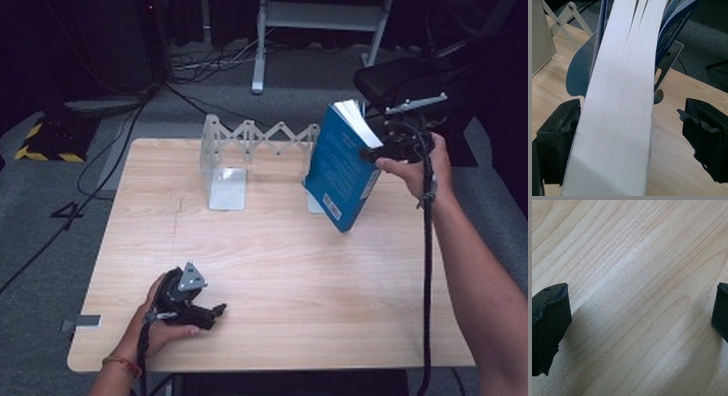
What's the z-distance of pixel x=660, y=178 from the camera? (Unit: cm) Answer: 29.5
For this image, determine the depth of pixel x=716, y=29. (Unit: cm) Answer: 153.4
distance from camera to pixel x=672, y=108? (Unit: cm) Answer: 36.3
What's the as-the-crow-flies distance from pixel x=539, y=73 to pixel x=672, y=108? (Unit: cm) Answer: 28.6
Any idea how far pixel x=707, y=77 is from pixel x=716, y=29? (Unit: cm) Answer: 54.9
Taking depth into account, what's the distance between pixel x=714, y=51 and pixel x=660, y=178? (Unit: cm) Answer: 134.6
